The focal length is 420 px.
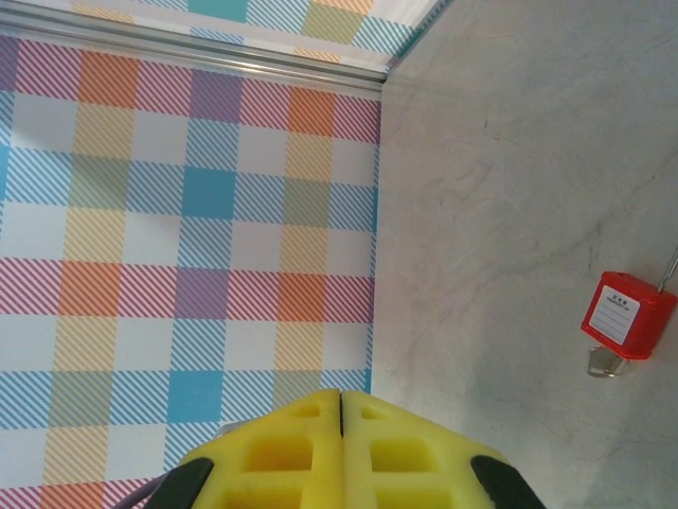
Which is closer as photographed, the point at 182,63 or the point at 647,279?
the point at 647,279

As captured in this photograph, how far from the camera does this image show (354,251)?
0.790 metres

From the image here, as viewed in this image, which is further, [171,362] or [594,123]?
[171,362]

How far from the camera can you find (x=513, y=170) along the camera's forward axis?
401 millimetres

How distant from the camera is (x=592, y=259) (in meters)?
0.309

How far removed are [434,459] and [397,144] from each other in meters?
0.652

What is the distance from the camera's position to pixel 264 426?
0.241 ft

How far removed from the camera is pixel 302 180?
77.1 cm

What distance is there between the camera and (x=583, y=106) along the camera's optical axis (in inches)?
12.82

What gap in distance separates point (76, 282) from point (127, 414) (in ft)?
0.750

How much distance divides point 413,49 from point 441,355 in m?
0.463

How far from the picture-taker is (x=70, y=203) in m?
0.668

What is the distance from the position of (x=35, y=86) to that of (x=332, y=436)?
820mm

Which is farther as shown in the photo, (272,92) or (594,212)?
(272,92)

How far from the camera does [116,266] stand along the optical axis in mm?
681

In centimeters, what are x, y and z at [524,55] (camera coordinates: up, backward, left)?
(19.2, -39.5, -18.3)

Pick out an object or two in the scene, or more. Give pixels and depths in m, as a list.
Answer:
- white label (612, 310): 0.268 m

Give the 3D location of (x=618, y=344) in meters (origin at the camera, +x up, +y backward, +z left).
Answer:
(-0.056, -0.263, -0.181)
